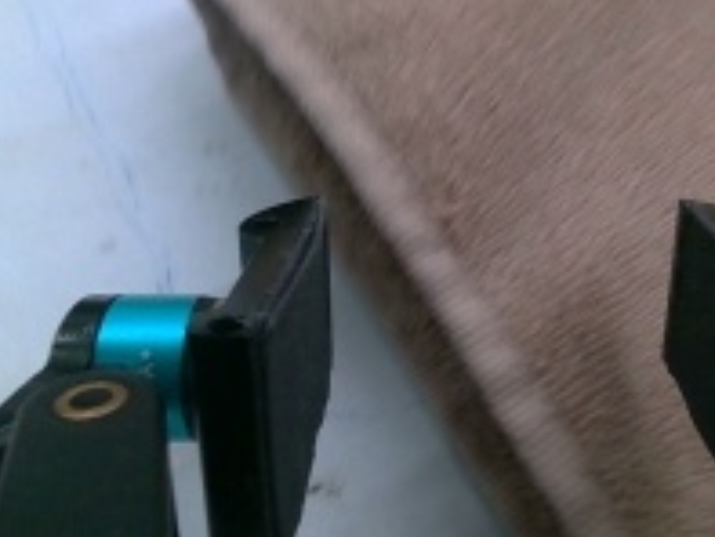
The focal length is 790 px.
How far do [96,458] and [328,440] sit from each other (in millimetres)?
64

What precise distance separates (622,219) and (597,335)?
0.023 meters

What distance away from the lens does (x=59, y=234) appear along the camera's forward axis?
0.143m

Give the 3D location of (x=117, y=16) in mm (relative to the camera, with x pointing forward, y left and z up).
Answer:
(168, 50, 53)

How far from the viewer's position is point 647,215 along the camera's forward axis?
124 millimetres

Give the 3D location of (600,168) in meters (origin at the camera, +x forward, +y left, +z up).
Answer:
(0.128, -0.041, 0.017)

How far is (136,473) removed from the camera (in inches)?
2.48

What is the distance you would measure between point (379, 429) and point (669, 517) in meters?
0.047

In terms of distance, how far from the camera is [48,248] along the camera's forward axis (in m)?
0.142

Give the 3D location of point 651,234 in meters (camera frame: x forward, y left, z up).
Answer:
(0.122, -0.047, 0.005)

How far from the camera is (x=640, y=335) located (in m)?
0.111

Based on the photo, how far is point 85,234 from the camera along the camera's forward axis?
0.470 feet

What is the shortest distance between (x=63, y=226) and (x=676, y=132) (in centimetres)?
11.1

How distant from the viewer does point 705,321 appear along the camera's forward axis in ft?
0.294

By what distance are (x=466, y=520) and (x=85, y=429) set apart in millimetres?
69

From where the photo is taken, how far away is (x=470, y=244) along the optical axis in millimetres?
114

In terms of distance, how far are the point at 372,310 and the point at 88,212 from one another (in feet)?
0.190

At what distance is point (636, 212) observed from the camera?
0.124m
